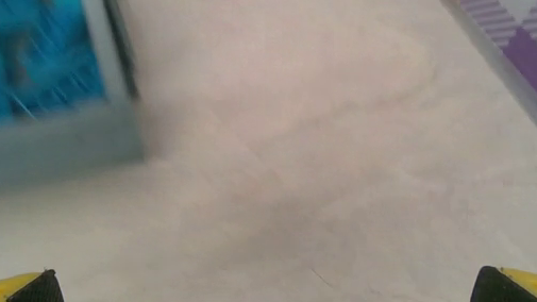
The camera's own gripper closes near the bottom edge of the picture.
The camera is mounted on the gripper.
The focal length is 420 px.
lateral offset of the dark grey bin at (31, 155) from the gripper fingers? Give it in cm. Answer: left 13.0cm
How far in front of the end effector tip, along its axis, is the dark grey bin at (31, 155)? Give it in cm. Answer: 13.5cm
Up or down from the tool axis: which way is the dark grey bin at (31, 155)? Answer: down
